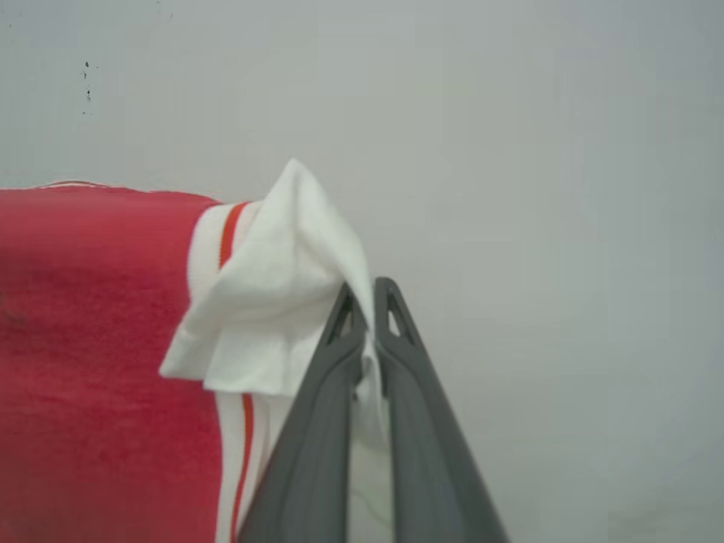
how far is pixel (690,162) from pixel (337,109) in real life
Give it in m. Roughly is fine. roughly 0.28 m
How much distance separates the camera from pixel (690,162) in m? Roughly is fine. The camera is 0.26 m from pixel (690,162).
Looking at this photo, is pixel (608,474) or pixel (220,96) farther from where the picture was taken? I think pixel (608,474).
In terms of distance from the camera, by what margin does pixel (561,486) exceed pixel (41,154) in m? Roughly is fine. Roughly 0.07 m.
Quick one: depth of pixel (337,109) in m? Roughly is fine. About 0.33 m from the camera.
